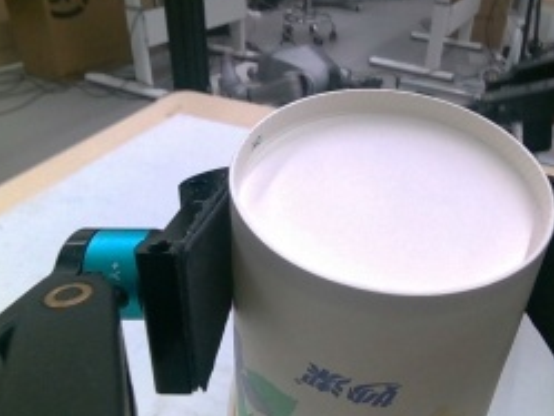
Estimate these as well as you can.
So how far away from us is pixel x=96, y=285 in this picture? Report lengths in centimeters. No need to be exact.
~7 cm
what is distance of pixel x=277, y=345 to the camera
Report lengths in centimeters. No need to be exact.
~8 cm
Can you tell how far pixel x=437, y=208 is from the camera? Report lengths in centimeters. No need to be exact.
~8 cm
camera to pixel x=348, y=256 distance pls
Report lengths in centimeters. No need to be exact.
~8 cm
